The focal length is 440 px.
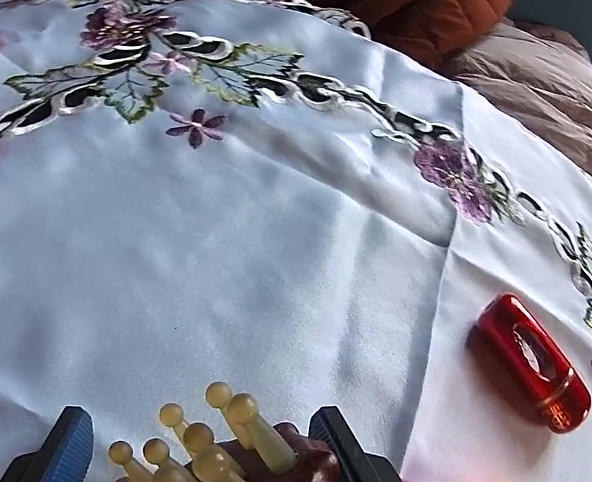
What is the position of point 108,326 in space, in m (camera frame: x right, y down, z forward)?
(-0.061, 0.027, 0.130)

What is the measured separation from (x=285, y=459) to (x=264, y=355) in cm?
5.9

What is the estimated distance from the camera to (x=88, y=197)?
157 millimetres

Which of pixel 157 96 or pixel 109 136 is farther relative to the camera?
pixel 157 96

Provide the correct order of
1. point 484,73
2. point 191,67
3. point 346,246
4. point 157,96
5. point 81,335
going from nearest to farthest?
point 81,335, point 346,246, point 157,96, point 191,67, point 484,73

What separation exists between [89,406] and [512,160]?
0.311 m

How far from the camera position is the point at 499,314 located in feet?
0.580

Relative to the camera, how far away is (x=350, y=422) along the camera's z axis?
0.459 ft

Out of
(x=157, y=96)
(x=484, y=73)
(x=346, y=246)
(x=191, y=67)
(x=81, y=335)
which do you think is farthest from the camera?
(x=484, y=73)

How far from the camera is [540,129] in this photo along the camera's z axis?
42.7cm

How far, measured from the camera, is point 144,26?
0.257 metres

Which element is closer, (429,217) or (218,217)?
(218,217)

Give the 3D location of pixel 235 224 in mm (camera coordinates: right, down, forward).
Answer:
(-24, -7, 173)

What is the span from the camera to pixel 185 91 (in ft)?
0.707

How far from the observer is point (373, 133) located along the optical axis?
244 mm

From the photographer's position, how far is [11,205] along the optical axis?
5.62 inches

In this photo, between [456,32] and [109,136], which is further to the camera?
[456,32]

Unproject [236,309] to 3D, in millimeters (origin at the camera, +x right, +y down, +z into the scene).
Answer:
(-21, 24, 151)

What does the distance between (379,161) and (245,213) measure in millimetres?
90

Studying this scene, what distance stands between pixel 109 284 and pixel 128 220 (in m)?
0.029

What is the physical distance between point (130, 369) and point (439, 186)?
18.9 cm

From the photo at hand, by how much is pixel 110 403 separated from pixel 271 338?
0.195 ft

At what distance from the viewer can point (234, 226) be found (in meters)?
0.173
